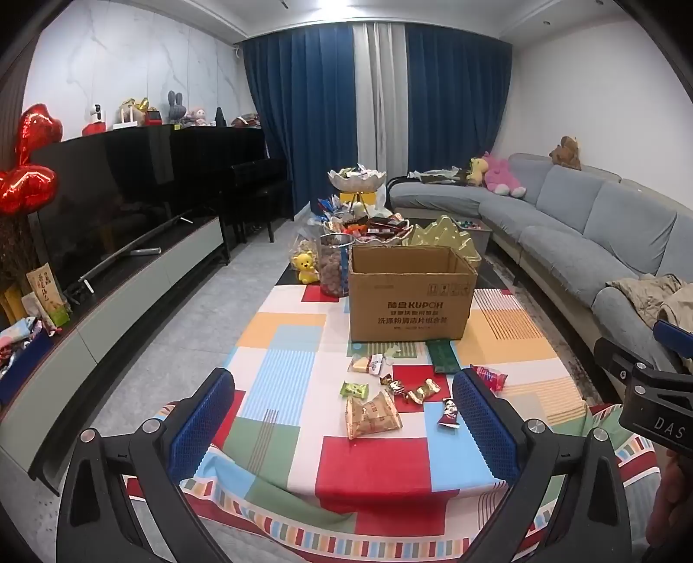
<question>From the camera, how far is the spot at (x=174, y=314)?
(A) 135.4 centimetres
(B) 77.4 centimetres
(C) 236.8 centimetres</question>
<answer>A</answer>
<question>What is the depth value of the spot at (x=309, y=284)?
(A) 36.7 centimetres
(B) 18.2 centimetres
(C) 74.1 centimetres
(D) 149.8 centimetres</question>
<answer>C</answer>
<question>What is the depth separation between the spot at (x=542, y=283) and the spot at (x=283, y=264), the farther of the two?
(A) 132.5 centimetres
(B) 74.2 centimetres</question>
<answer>B</answer>
